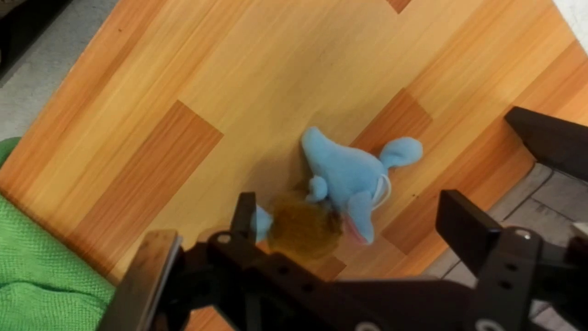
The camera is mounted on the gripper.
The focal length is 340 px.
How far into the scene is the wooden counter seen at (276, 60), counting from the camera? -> 17.1 centimeters
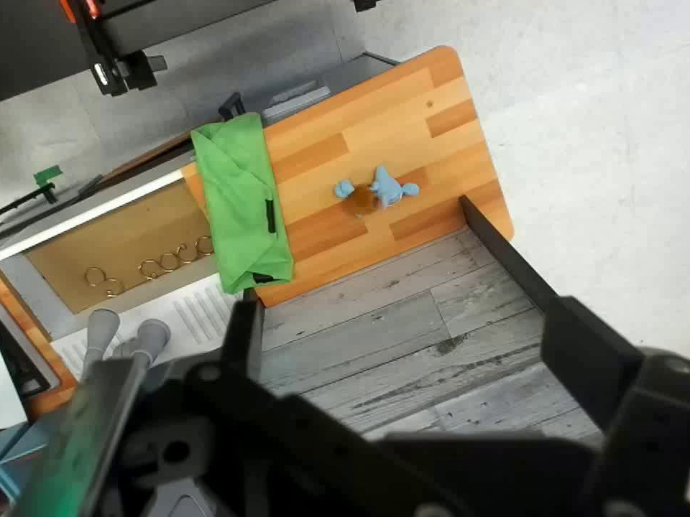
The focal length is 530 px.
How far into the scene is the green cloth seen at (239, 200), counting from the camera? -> 71.8 centimeters
